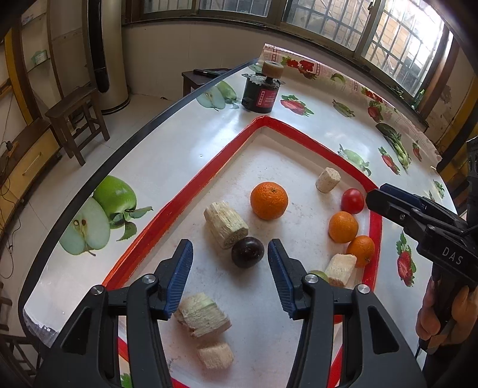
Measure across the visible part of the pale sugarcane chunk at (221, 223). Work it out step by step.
Real size ≈ 2.6 cm
Opposite edges: (211, 231), (238, 213)
Size in the image = √((238 - 211)² + (231 - 213)²) = 32 px
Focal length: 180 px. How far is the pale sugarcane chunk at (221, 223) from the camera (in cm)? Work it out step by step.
Distance from the camera = focal length × real size / size in the image = 180 × 2.6 / 32 = 14.6 cm
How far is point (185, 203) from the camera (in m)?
0.16
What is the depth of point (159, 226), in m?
0.14
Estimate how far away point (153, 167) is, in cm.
18.4
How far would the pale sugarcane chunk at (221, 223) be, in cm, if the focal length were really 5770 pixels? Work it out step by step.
Distance from the camera = focal length × real size / size in the image = 5770 × 2.6 / 32 = 468.8 cm
